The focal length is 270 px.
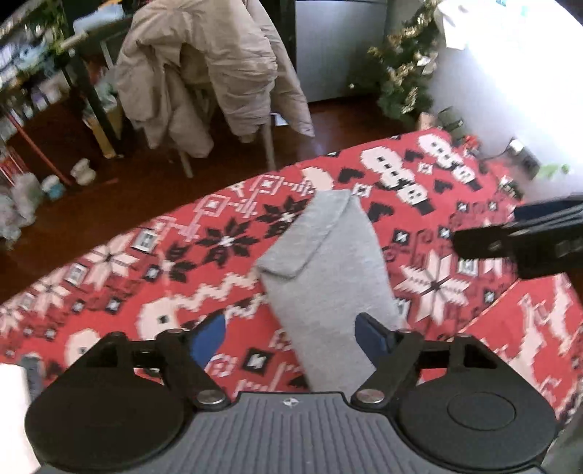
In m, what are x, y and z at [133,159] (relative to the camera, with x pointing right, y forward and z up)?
(-0.831, 1.188, 0.496)

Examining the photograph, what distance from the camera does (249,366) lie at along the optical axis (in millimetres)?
254

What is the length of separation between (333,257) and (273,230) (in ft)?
0.32

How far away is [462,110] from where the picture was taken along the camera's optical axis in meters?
0.90

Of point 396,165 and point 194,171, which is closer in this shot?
point 396,165

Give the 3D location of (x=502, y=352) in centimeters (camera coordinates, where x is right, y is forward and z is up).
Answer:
(25.4, 23.7, -11.8)

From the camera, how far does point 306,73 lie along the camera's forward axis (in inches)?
44.66

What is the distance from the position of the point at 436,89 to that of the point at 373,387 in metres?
1.41

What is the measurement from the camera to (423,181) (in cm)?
36.8

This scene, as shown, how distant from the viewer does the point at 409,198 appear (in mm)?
351

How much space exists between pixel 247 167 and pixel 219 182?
5.42 inches

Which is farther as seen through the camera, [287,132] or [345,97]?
[345,97]

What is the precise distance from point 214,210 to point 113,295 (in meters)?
0.18

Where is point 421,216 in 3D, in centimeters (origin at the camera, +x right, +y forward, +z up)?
(17.5, 33.5, 5.1)

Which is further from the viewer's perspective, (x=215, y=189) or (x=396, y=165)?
(x=215, y=189)

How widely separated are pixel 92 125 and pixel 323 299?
1.45 metres

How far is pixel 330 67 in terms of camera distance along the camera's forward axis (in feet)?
3.73

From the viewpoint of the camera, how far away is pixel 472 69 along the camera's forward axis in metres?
0.72

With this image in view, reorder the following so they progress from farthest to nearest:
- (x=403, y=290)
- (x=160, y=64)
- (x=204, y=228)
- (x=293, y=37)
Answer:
1. (x=293, y=37)
2. (x=160, y=64)
3. (x=204, y=228)
4. (x=403, y=290)

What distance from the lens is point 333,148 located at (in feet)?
3.75

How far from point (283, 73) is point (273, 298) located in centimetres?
74.4

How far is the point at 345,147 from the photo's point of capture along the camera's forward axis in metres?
1.15

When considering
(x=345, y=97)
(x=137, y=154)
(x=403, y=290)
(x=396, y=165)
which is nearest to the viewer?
(x=403, y=290)
